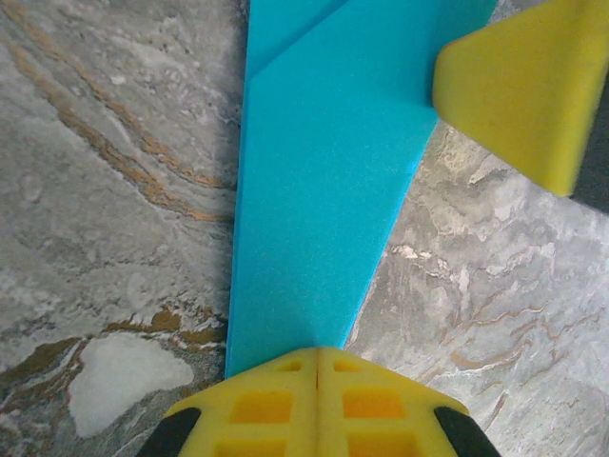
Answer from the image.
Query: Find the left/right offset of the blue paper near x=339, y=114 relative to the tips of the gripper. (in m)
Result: Right: 0.005m
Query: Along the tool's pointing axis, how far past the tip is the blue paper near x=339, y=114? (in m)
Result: 0.014m
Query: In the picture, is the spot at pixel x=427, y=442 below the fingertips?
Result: Yes
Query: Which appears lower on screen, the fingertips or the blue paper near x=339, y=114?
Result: The fingertips
